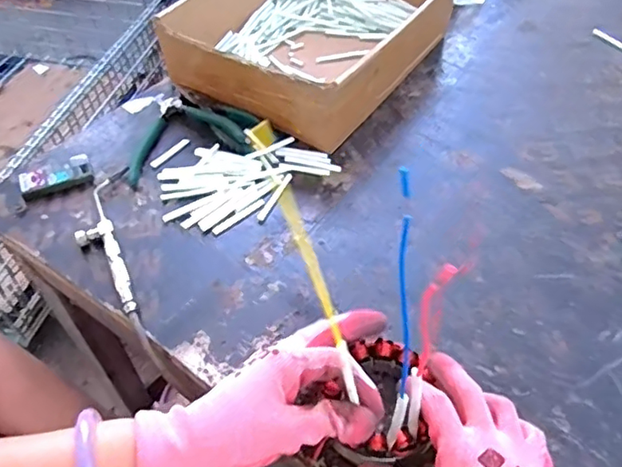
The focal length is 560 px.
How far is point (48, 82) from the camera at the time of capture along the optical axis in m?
1.487

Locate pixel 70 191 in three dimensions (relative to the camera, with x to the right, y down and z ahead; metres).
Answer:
(-0.241, -0.044, 0.578)

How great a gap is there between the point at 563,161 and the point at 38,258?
1.765 ft

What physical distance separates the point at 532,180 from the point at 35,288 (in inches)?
32.86

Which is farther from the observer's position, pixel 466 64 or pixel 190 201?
pixel 466 64

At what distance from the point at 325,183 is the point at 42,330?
713mm

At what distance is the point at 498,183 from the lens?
1.897 ft

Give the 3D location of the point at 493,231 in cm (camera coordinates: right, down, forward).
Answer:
(17.8, -0.2, 53.7)

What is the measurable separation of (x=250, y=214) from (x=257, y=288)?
0.087m

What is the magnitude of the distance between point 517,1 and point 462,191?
0.430 metres

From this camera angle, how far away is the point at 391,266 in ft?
1.678

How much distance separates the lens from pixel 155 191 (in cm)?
57.1

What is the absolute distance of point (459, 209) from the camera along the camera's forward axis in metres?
0.555

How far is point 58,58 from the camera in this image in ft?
5.151

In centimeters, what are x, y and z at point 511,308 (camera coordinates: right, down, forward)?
(17.5, 6.5, 48.3)

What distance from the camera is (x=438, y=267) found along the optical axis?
1.695 feet

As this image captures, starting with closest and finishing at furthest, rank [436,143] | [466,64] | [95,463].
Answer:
[95,463]
[436,143]
[466,64]

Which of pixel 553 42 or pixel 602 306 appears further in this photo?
pixel 553 42

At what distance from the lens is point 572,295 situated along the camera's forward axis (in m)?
0.492

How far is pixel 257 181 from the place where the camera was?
57.6 centimetres

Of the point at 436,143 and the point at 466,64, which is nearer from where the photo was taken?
the point at 436,143

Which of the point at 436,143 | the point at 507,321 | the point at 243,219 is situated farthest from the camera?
the point at 436,143

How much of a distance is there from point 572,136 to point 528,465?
41.6 centimetres
